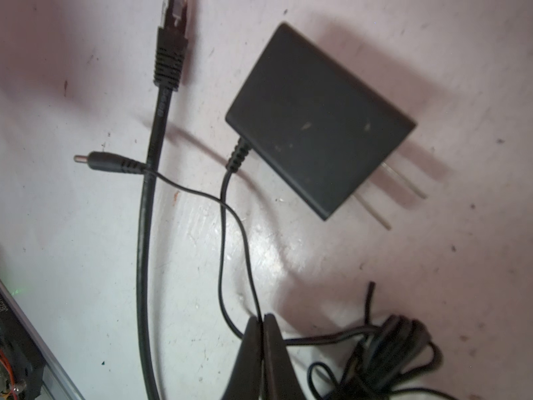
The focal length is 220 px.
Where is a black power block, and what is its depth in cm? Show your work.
Position in the image: (318, 121)
Endpoints: (253, 66), (371, 173)
Apparent size = √((371 − 253)² + (173 − 66)²) = 159 px
Actual size ≈ 4.9 cm
Distance = focal length × actual size / apparent size = 220 × 4.9 / 159 = 6.8 cm
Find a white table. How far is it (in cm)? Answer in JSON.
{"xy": [55, 242], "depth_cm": 19.3}
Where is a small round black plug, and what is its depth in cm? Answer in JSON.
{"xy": [104, 162], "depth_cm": 11.7}
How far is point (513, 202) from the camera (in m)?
0.068
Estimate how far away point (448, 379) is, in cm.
8.0
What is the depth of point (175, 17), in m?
0.100
